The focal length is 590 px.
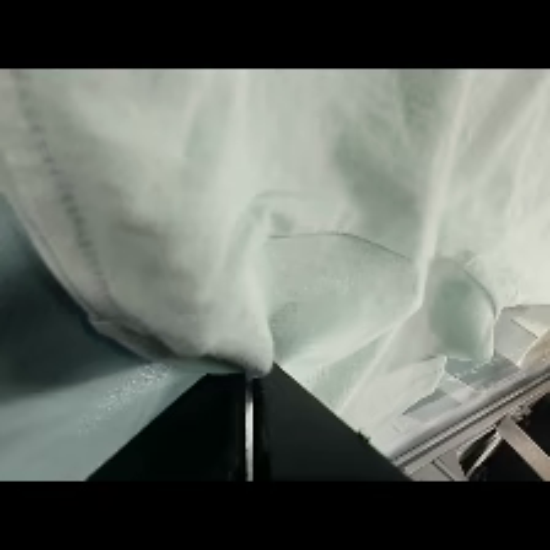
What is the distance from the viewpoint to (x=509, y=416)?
57.4 cm

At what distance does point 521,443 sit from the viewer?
58.3cm

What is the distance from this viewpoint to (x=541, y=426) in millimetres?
612
